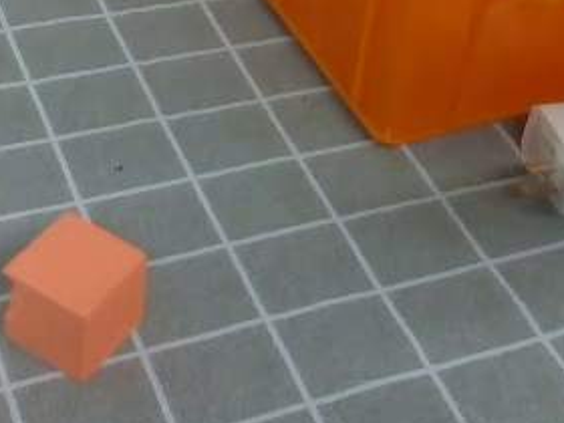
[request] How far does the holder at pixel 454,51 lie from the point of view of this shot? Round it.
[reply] 20 inches
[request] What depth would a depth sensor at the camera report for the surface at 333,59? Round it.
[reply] 22 inches
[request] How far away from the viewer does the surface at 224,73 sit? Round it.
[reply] 22 inches
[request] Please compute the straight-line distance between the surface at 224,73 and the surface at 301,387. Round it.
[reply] 7 inches
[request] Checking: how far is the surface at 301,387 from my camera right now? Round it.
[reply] 17 inches
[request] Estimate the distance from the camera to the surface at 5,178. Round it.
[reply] 19 inches
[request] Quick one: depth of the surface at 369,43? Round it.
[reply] 20 inches
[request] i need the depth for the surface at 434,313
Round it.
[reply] 19 inches
